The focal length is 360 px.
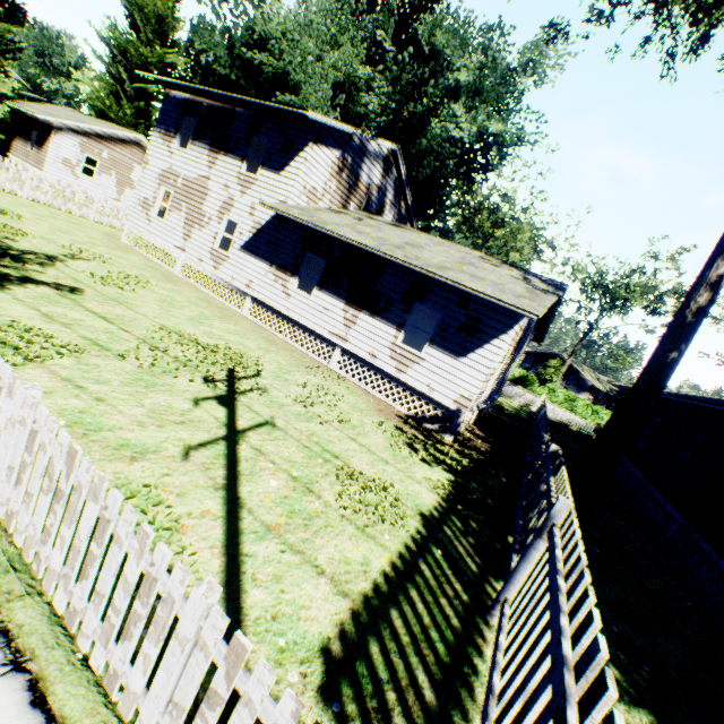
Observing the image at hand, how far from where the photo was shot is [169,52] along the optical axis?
33219mm

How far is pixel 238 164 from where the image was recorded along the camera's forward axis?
52.5 feet

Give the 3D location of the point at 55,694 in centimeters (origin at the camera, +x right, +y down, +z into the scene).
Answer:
(-199, 216, 235)

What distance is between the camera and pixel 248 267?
614 inches

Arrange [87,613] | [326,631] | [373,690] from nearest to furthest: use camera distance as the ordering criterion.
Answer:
1. [87,613]
2. [373,690]
3. [326,631]

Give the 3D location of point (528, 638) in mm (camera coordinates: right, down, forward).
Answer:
(1558, 2583, 3381)

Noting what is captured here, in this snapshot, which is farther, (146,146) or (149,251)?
(146,146)

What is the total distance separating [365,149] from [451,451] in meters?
14.4

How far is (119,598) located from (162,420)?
3840 mm

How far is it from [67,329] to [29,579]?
239 inches

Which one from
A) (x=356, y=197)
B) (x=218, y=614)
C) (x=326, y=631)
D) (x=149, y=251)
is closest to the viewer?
(x=218, y=614)

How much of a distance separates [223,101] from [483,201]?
125ft

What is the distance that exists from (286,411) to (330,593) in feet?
15.4

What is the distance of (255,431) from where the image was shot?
687cm

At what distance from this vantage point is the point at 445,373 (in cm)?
1173

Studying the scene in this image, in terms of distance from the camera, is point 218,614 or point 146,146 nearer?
point 218,614

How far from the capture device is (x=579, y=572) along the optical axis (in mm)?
3084

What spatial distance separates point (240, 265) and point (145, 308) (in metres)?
5.70

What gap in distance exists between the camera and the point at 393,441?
9516 mm

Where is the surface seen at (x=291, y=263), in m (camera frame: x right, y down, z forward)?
(-2.85, -3.99, 14.58)

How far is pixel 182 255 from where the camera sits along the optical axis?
682 inches

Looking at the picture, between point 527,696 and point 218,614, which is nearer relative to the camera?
point 218,614

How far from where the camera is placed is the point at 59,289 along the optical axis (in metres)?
9.30
